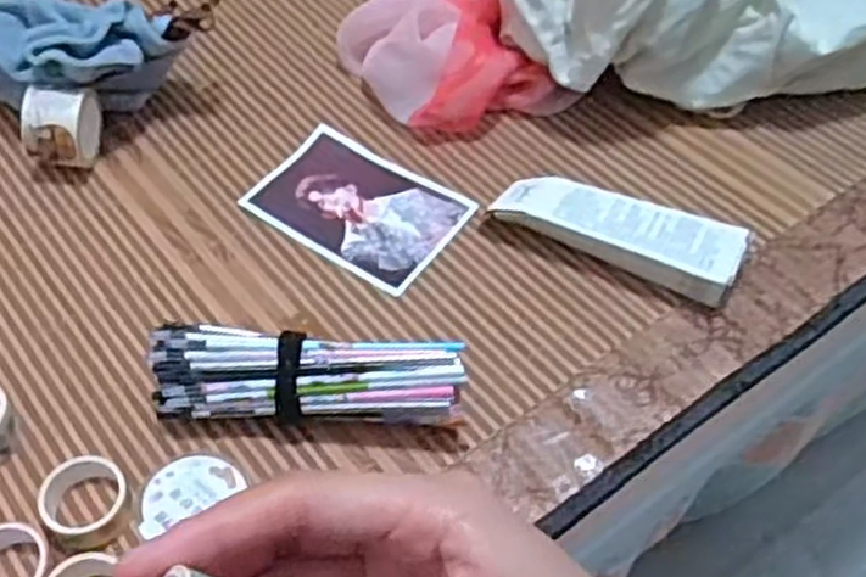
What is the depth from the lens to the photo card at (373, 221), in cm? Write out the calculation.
Edges: (279, 164), (439, 255)
True span parallel to the image plane ≈ 9.7 cm
Span in the image = √((439 − 279)² + (255 − 164)²) = 184 px
Focal length ≈ 930 px
Depth = focal length × true span / span in the image = 930 × 9.7 / 184 = 49.0 cm
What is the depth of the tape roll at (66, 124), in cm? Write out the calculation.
Edges: (19, 125), (103, 125)
True span parallel to the image plane ≈ 4.5 cm
Span in the image = 103 − 19 = 84 px
Depth = focal length × true span / span in the image = 930 × 4.5 / 84 = 49.8 cm
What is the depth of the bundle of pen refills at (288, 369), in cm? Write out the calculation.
Edges: (151, 369), (468, 381)
True span parallel to the image plane ≈ 13.9 cm
Span in the image = √((468 − 151)² + (381 − 369)²) = 317 px
Depth = focal length × true span / span in the image = 930 × 13.9 / 317 = 40.8 cm
